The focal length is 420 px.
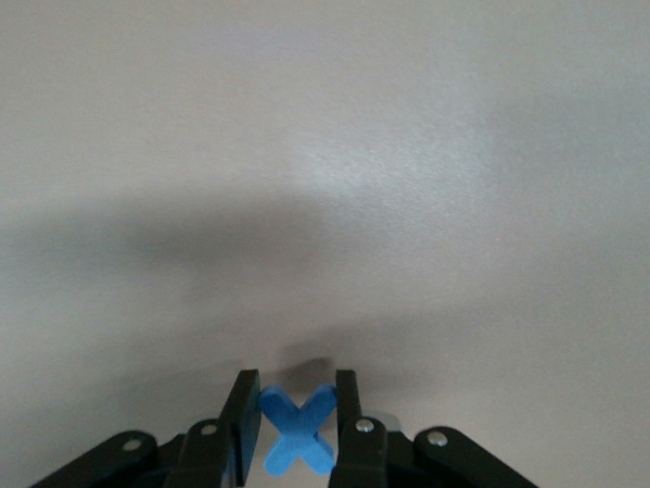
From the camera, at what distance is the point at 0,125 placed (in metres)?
0.15

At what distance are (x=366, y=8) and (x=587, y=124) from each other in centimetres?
10.2

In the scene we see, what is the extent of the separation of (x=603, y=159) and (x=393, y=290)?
104 mm

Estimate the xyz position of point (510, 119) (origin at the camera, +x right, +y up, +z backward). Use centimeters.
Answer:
(7.5, 5.1, -16.9)

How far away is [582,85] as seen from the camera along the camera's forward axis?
0.556 feet

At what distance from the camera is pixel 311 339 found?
0.17m

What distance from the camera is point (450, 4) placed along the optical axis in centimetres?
16.3

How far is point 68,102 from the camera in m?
0.16

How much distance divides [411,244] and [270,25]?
3.98 inches

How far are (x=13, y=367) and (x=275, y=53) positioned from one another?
0.16 meters

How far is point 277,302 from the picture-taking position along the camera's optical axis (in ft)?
0.55

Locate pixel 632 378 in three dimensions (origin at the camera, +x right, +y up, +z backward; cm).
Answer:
(13.3, -5.8, -18.1)

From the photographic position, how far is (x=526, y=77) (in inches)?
6.60

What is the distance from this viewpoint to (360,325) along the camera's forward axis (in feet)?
0.56

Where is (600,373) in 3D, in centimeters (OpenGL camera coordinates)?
(11.9, -5.6, -18.0)

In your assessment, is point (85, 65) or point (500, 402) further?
point (500, 402)

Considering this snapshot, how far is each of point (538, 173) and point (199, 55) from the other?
143 millimetres

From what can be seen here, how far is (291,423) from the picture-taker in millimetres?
152

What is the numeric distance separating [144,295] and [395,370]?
0.10 meters
